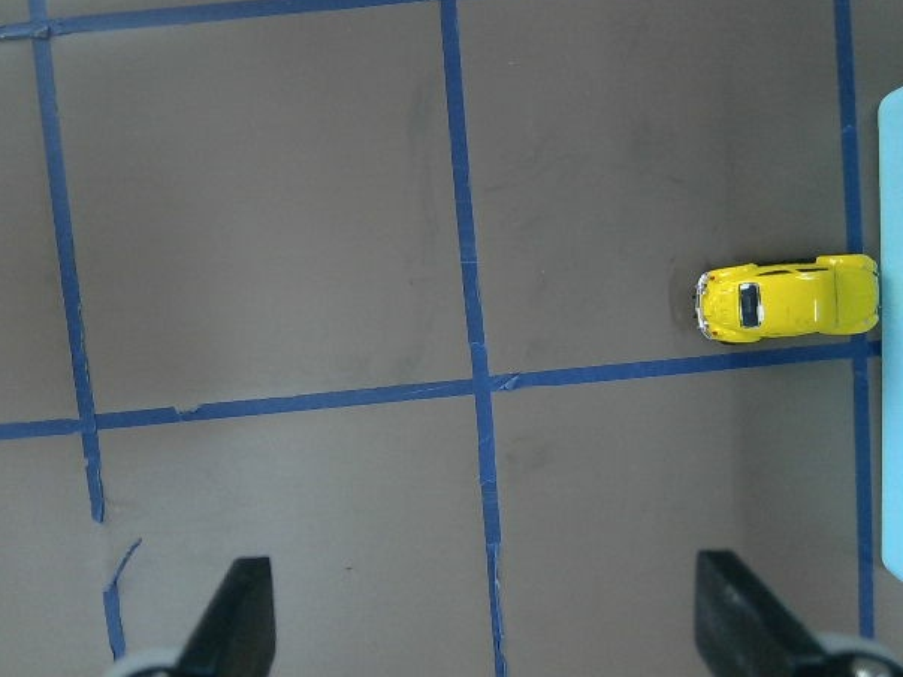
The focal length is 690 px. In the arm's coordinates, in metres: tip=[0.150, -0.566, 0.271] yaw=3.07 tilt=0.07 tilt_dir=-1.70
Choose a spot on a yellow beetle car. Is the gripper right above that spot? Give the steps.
Yellow beetle car: at (745, 304)
Going straight down, the gripper lands at: (447, 402)
Offset right in the image ≈ 0.170 m
Offset up in the image ≈ 0.058 m
Image right, in the arm's axes = (cos(yaw), sin(yaw)) = (cos(3.07), sin(3.07)) = (-0.997, 0.072)
Image up, in the arm's axes = (-sin(yaw), cos(yaw)) = (-0.072, -0.997)
Move = offset right · image right + offset up · image up = 0.170 · (-0.997, 0.072) + 0.058 · (-0.072, -0.997) = (-0.174, -0.046) m
Target = tip + move = (0.150, -0.566) + (-0.174, -0.046) = (-0.024, -0.612) m
Distance to move = √((-0.174)² + (-0.046)²) = 0.180 m
Lined up (within 0.02 m)? 0.180 ≥ 0.02, so no
